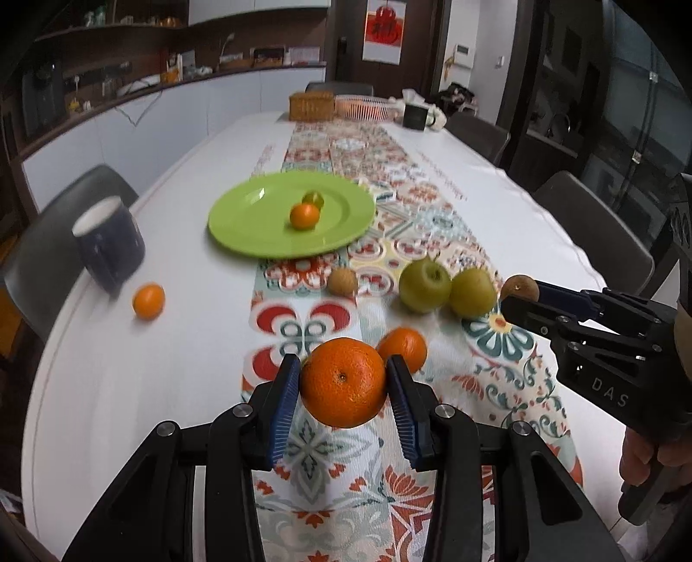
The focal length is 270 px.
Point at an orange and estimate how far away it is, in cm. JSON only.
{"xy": [342, 375], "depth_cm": 9.9}
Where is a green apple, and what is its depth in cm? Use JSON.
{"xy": [424, 282], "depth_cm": 21.7}
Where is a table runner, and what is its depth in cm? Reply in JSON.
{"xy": [344, 496], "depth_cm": 13.8}
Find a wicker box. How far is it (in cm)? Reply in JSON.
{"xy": [308, 106], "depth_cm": 73.8}
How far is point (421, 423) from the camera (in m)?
0.069
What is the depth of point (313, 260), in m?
0.286
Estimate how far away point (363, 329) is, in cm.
23.0
